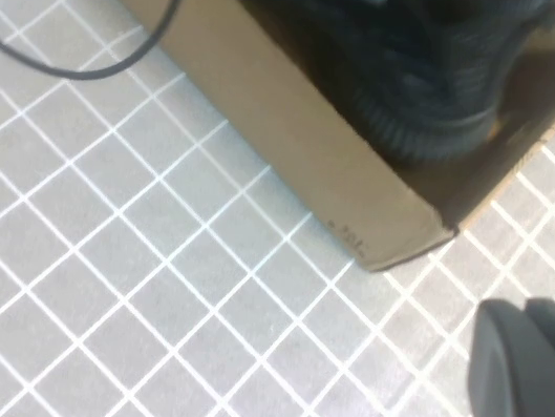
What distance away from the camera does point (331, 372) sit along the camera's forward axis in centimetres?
45.3

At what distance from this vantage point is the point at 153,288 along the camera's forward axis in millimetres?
438

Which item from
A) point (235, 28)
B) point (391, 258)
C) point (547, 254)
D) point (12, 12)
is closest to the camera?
point (235, 28)

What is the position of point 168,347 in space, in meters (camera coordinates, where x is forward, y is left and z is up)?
(0.428, 0.074, -0.094)

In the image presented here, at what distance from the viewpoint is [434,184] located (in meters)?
0.505

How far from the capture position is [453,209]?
0.411 metres

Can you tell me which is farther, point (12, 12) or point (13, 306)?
point (12, 12)

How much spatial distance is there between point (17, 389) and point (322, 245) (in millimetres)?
232

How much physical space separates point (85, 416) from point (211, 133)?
0.219 m

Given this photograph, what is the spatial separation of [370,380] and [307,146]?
0.178 m

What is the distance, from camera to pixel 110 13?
492 millimetres

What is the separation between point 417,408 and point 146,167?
266mm

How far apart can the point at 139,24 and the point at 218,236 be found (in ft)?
0.584

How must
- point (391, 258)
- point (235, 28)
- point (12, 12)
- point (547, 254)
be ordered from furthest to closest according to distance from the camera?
point (547, 254), point (12, 12), point (391, 258), point (235, 28)

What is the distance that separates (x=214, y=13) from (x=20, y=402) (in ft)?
0.892

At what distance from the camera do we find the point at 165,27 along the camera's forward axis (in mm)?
462

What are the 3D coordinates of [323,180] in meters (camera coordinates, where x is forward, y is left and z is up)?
(0.435, -0.032, 0.020)

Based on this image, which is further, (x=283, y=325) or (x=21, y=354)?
(x=283, y=325)

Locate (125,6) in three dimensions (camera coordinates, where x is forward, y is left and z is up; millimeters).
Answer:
(496, 118, 156)

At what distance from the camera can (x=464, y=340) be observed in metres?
0.491

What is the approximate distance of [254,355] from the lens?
1.450 feet

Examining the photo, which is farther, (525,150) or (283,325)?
(283,325)

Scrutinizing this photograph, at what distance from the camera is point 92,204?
1.457ft
